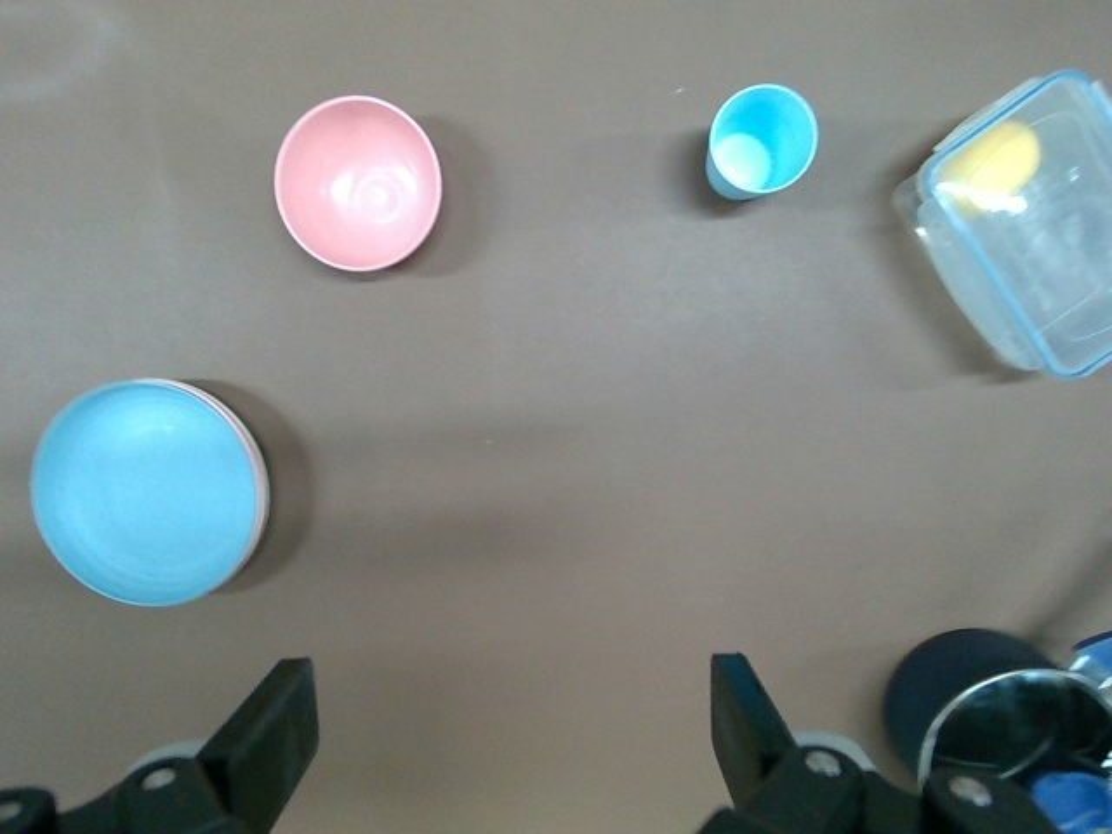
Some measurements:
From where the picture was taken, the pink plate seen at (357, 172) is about five hundred eighty-one millimetres away.
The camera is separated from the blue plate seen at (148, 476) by five hundred ninety-nine millimetres.
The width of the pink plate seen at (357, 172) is one hundred thirty-nine millimetres.
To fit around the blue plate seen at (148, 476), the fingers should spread two hundred one millimetres.
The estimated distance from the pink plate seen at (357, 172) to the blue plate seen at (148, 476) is three hundred twenty-nine millimetres.
